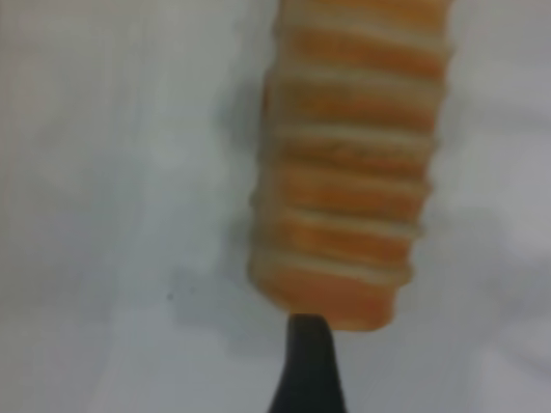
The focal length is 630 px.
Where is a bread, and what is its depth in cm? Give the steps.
Position in the image: (354, 95)
Edges: (262, 120), (436, 146)
Span in pixels = sqrt((436 - 262)**2 + (146 - 120)**2) = 176 px
Actual span ~ 6.2 cm
Distance = focal length * actual span / span in pixels = 630 * 6.2 / 176 = 22.2 cm
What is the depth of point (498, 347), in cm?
26.0
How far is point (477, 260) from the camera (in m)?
0.257
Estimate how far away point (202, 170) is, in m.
0.252
